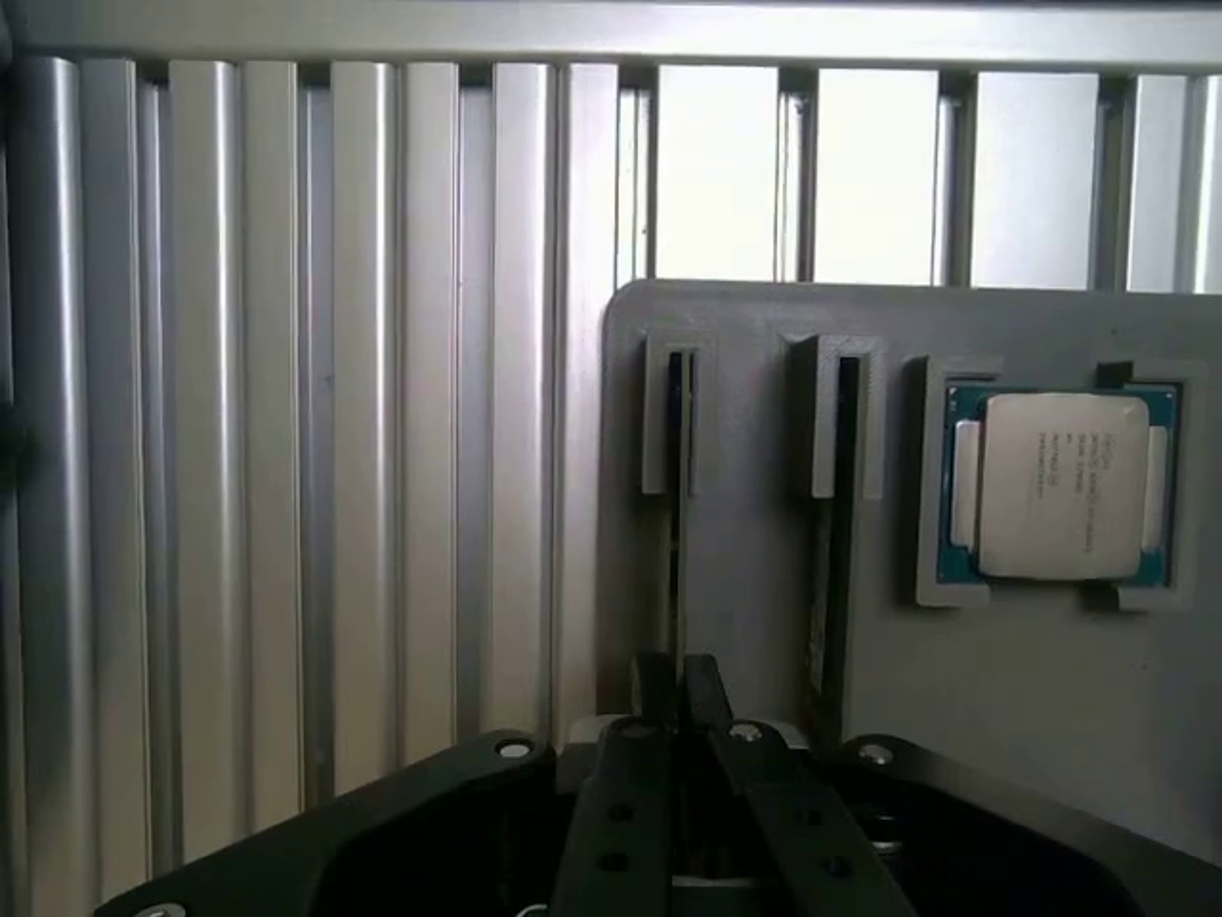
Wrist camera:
Prompt: I need the width of the processor chip. Give it in inches. Digits only.
Response: 1.5

Prompt: The slatted worktop at x=289, y=480 to the grey holder at x=762, y=325, how far? Give it in inches. Digits only.
Response: 4.9

